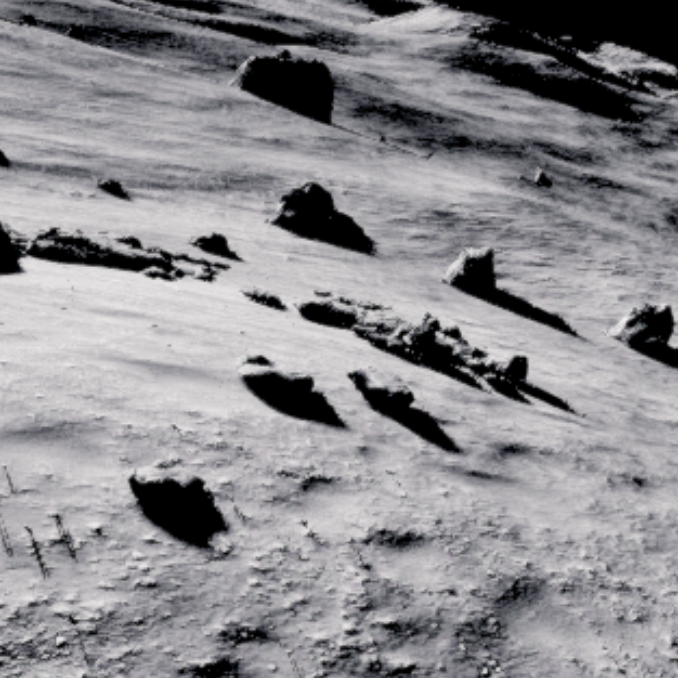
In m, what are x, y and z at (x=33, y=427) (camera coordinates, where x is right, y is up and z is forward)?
(-2.44, -0.78, 6.15)

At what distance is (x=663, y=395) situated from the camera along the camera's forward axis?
73.3 ft

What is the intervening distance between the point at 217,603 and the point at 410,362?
9617 mm

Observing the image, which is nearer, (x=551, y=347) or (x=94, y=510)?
(x=94, y=510)

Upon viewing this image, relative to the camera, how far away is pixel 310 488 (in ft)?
20.9

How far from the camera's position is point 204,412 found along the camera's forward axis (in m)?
7.55

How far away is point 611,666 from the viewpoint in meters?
4.79

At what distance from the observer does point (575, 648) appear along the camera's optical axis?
489 cm

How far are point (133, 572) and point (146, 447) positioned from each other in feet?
6.50

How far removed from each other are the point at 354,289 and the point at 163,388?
19243 mm

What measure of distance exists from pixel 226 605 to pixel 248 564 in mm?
518

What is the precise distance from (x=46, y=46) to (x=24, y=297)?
8619 cm

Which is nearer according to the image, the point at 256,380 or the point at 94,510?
the point at 94,510

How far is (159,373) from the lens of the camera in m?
8.41

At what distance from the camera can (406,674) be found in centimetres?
412

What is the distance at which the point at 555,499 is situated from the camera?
7921 millimetres

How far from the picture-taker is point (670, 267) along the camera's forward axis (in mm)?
52592

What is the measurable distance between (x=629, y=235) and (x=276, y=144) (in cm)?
3342

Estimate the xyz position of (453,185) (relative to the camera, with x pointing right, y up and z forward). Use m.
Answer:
(10.84, 13.79, 65.27)

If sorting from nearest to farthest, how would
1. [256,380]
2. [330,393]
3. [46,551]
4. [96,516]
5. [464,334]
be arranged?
[46,551] → [96,516] → [256,380] → [330,393] → [464,334]

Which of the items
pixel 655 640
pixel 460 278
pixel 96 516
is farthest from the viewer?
pixel 460 278

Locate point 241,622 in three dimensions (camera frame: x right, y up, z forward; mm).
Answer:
(-594, -1758, 4236)

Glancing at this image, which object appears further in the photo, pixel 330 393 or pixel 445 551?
pixel 330 393
